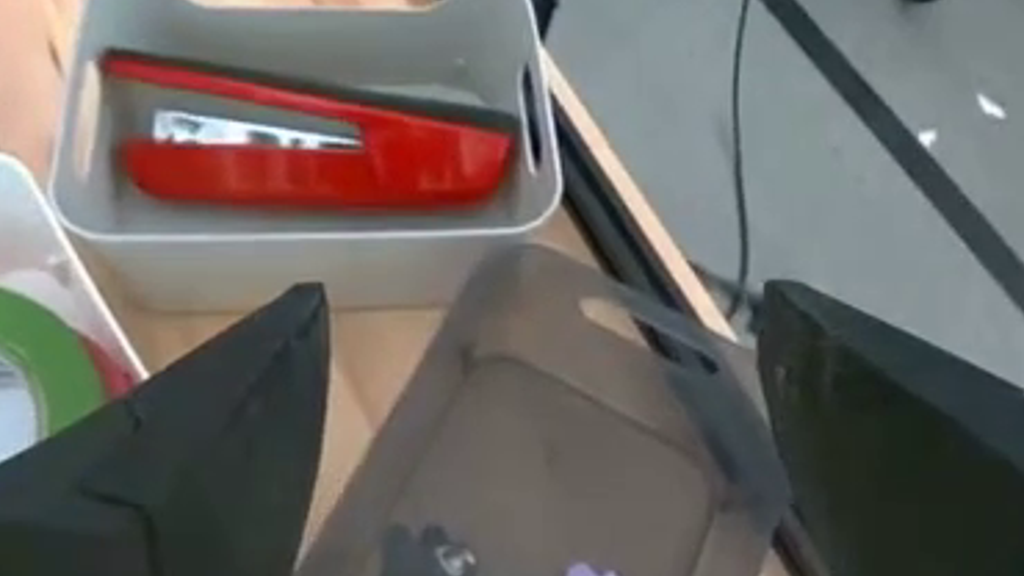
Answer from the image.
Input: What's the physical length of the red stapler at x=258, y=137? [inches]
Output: Estimated 6.6 inches.
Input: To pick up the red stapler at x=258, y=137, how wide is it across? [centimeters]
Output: 5.6 centimeters wide.
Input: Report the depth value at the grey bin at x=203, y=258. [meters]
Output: It's 0.339 meters away.
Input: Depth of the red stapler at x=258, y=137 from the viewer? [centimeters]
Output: Roughly 39.6 centimeters from the viewpoint.
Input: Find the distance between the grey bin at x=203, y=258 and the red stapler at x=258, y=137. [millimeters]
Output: approx 75 millimeters
